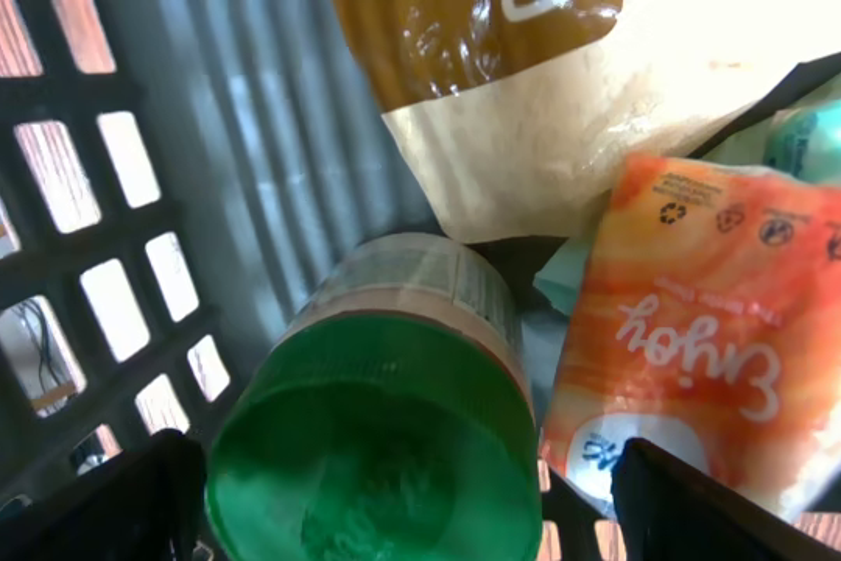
**Question:** Along the hand's own axes, what displacement gets it to the orange packet at 732,352?
a. left 5.8 centimeters, down 2.3 centimeters, forward 0.2 centimeters b. right 5.8 centimeters, down 2.3 centimeters, forward 0.2 centimeters c. right 5.8 centimeters, up 2.3 centimeters, forward 0.2 centimeters d. left 5.8 centimeters, up 2.3 centimeters, forward 0.2 centimeters
**Answer:** c

